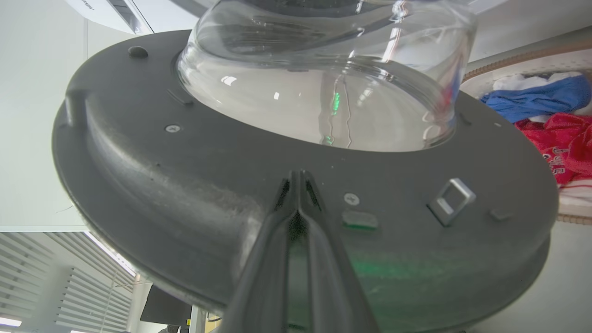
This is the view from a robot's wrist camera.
How far back from the lens is the spot at pixel [527, 88]? Reply in plain English. -> Roughly 378 mm from the viewpoint.
Can you tell me which is farther away, the spot at pixel [525, 90] or the spot at pixel [497, 26]? Reply in plain English. -> The spot at pixel [525, 90] sits farther back.
Depth reading at the spot at pixel [481, 89]? Reply in plain English. -> It's 430 mm away.
Checking: how far is the spot at pixel [535, 73] from the spot at pixel [481, 89]? Reply in plain English. -> Roughly 79 mm.
